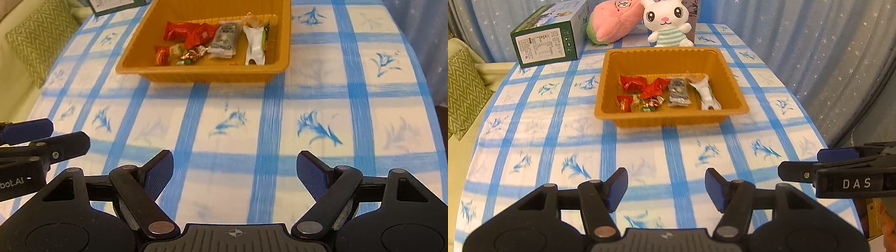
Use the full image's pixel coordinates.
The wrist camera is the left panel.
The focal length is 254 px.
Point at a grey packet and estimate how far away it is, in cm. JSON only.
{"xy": [223, 39], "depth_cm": 41.7}
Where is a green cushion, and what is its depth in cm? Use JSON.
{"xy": [38, 32], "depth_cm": 99.4}
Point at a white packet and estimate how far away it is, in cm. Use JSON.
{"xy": [254, 46], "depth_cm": 39.1}
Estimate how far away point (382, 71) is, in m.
0.336
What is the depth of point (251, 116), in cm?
34.8
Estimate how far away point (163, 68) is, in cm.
35.2
